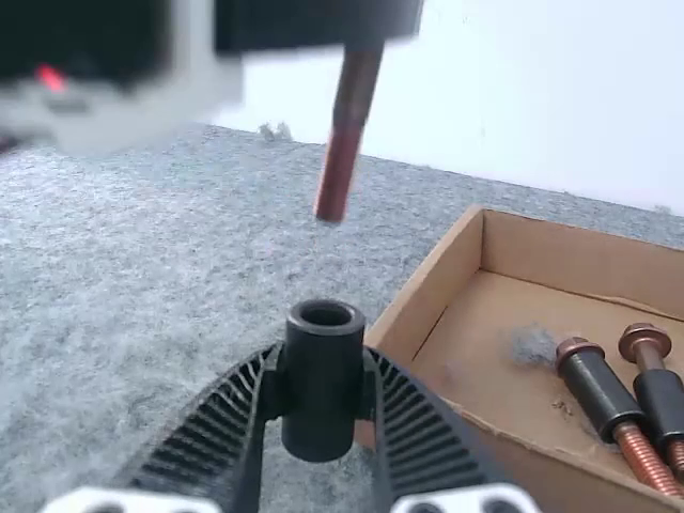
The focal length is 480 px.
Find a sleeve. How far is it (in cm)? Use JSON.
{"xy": [323, 362], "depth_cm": 10.7}
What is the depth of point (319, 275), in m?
0.28
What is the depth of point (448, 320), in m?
0.24
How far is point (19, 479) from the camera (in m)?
0.17
